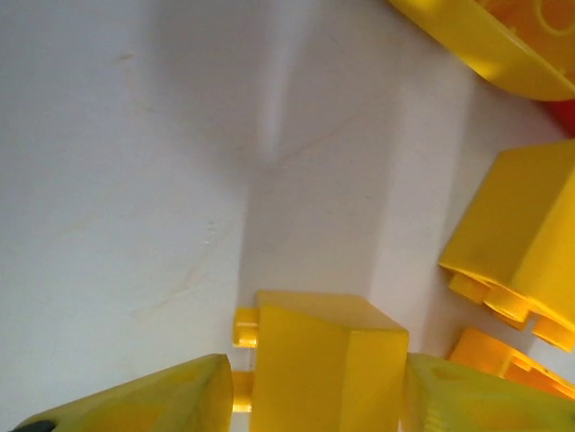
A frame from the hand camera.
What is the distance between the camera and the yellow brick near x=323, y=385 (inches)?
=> 3.1 in.
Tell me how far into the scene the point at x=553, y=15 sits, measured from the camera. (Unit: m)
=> 0.097 m.
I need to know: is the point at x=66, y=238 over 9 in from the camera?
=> No.
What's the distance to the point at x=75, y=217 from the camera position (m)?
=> 0.101 m.
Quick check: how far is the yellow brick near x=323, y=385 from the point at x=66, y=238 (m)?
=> 0.069 m.
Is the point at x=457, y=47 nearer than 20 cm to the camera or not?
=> Yes.
